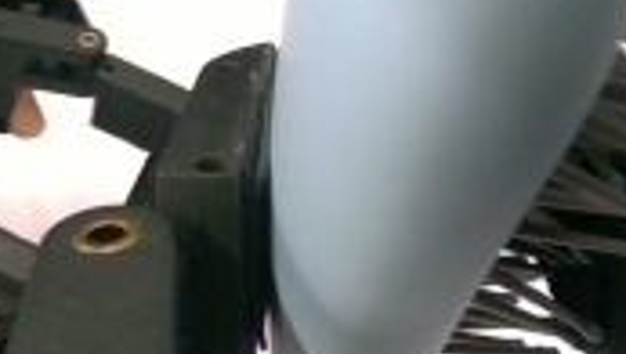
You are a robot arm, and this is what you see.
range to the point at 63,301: 2.6 in.
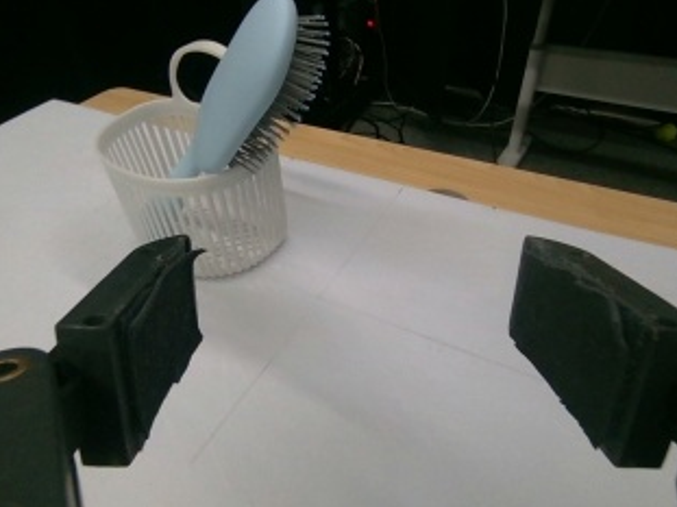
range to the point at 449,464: 9.5 in.
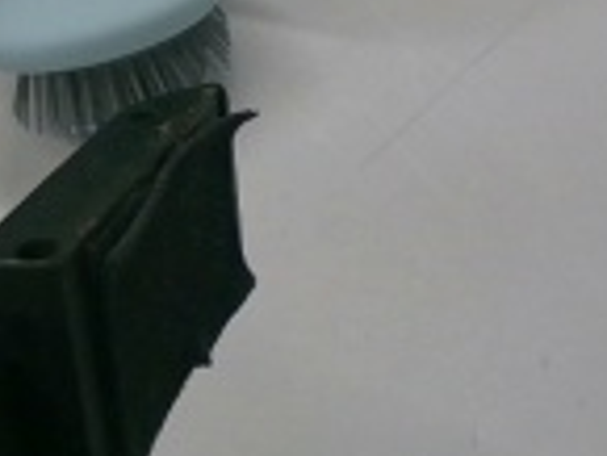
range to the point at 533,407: 6.9 in.
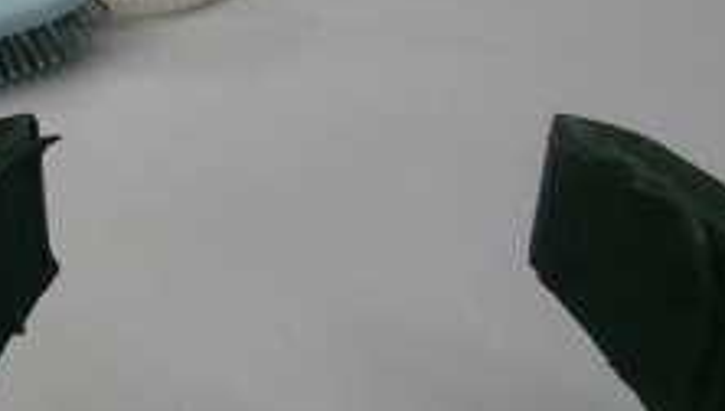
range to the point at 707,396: 3.2 in.
